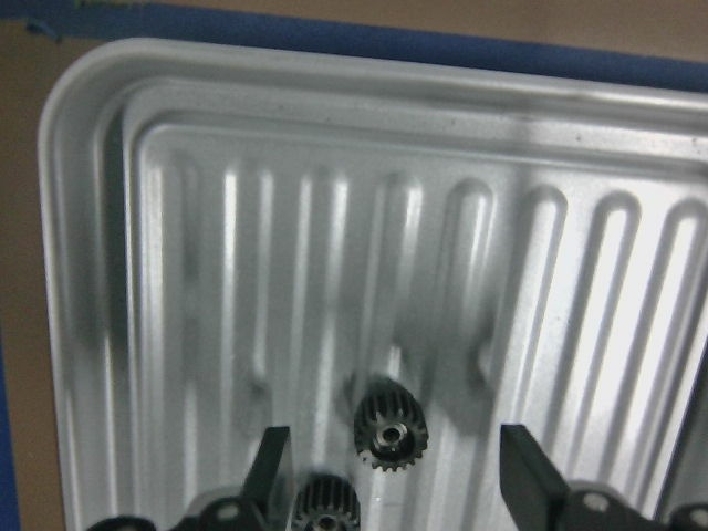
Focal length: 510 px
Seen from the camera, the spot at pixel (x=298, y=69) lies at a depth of 12.5 centimeters.
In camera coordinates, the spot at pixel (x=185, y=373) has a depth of 15.4 centimeters.
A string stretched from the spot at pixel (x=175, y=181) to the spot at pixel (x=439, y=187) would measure 7.1 centimeters.
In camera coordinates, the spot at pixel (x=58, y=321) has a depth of 14.3 centimeters.
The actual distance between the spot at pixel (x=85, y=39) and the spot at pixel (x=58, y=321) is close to 7.6 centimeters.
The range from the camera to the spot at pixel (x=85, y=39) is 13.1 centimeters.
